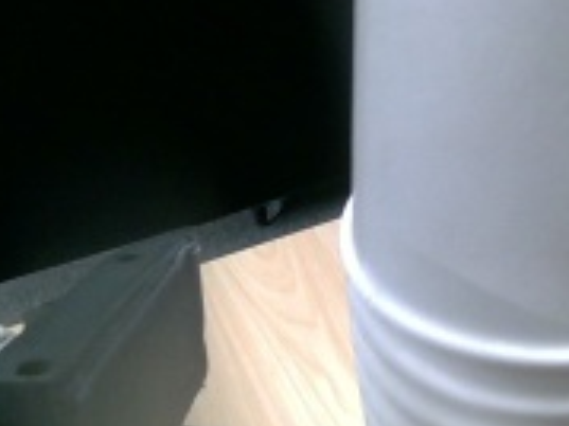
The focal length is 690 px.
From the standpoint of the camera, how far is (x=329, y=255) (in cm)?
55.7

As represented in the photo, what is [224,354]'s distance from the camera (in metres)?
0.49

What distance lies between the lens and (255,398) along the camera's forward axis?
45.0 centimetres

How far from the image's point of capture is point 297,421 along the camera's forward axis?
0.43 meters

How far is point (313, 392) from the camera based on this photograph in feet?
1.46

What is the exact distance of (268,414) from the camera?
43.8 centimetres

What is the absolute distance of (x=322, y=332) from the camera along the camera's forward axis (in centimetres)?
48.8

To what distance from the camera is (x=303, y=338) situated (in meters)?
0.49

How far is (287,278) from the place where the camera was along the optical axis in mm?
542
